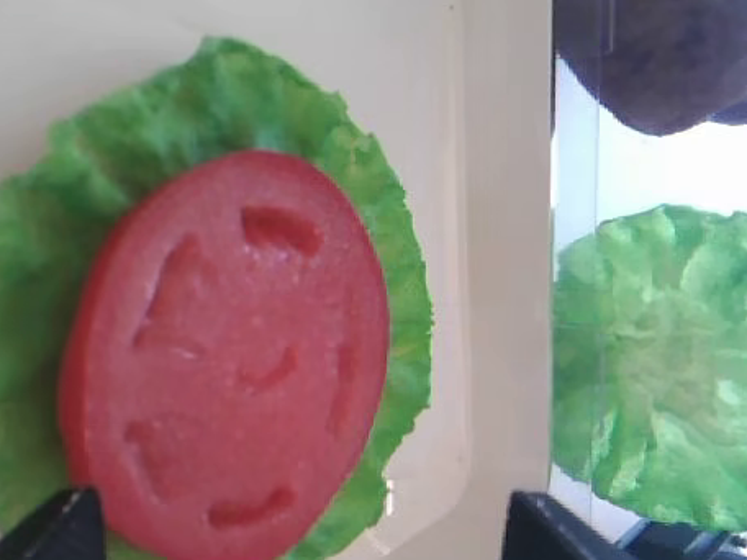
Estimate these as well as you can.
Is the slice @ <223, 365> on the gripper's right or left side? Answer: left
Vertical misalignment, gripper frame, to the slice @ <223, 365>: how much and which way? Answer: 0.4 in up
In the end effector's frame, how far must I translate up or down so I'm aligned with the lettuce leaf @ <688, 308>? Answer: 0.8 in down
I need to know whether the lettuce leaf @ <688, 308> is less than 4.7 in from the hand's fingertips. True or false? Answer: false
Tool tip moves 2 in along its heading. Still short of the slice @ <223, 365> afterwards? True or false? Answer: false
